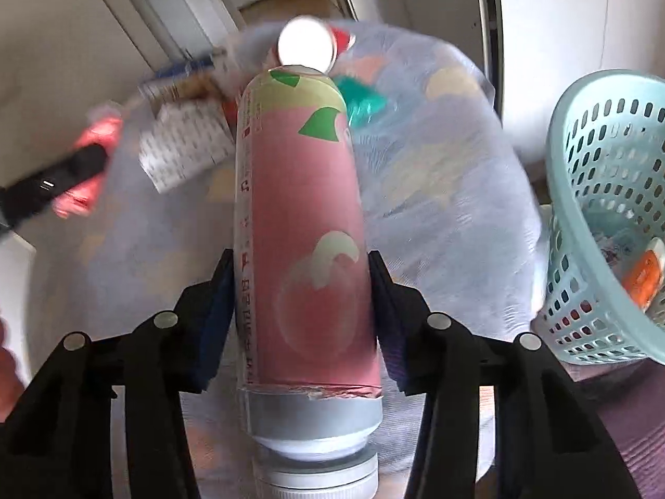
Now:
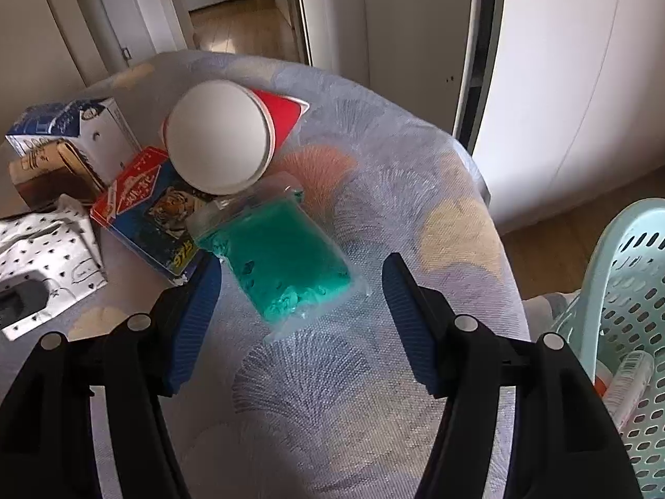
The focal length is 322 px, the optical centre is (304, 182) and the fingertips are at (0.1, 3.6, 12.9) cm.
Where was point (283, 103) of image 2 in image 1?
[340, 34]
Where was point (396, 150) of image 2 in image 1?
[410, 51]
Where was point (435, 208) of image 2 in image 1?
[434, 73]
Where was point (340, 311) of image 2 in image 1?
[383, 122]
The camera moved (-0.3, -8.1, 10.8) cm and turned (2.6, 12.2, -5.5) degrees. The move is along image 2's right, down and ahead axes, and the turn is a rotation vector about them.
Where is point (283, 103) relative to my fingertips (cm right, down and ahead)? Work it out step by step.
Match in image 1: (340, 34)
Lens distortion: too large to triangulate
Estimated depth ≈ 16.2 cm
Right of the camera = (x - centre x) × depth / focal length = (283 - 304) × 16.2 / 322 = -1.1 cm
Down from the camera = (y - centre y) × depth / focal length = (103 - 182) × 16.2 / 322 = -4.0 cm
Offset = (right, down, depth) - fingertips = (-1.1, -4.0, 16.2) - (0.1, 3.6, 12.9) = (-1.2, -7.6, 3.3) cm
If I closed now, would that point be between the fingertips? no
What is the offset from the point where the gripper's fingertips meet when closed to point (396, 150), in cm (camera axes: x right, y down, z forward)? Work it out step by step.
Match in image 1: (410, 51)
Lens distortion: too large to triangulate
Estimated depth ≈ 17.5 cm
Right of the camera ≈ 5.2 cm
Down from the camera ≈ -1.8 cm
Offset = (right, down, depth) - fingertips = (5.2, -1.8, 17.5) - (0.1, 3.6, 12.9) = (5.1, -5.4, 4.6) cm
If I closed now, would that point be between the fingertips? no
